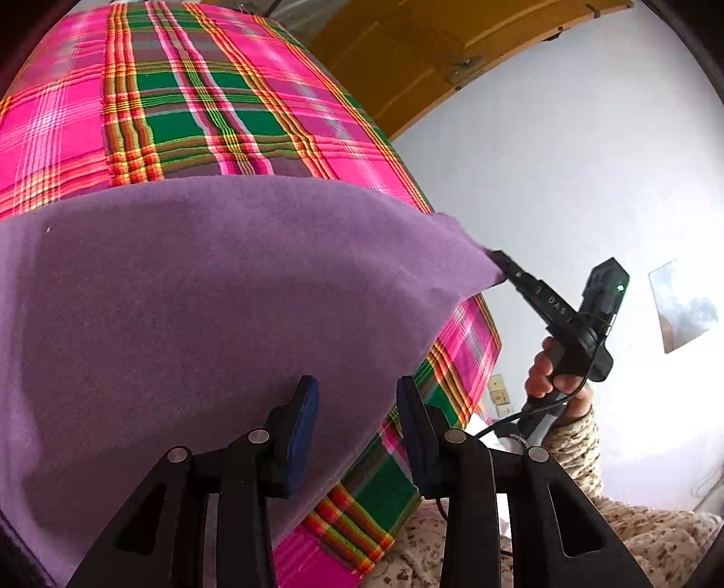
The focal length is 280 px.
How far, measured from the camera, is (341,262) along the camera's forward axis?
0.159 metres

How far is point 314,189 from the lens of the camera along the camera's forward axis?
0.500ft

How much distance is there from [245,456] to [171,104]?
8.84 inches

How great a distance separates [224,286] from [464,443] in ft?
0.357

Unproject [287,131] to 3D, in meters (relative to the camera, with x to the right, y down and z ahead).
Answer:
(-0.063, -0.151, 0.198)

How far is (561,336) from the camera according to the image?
220 mm

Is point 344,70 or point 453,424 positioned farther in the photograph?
point 344,70

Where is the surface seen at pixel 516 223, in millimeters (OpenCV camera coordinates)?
(672, -366, 1025)

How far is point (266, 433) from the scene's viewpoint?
7.7cm

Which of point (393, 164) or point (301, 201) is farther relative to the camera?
point (393, 164)

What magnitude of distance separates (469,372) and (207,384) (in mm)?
223

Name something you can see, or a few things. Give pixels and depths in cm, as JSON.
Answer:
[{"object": "purple garment", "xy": [217, 308], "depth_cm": 10.6}]

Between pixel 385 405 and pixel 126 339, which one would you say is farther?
pixel 385 405

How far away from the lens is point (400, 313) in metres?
0.178

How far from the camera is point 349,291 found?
0.157 m

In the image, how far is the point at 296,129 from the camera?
208 millimetres

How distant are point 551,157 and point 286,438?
126.7cm

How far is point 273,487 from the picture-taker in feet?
0.206
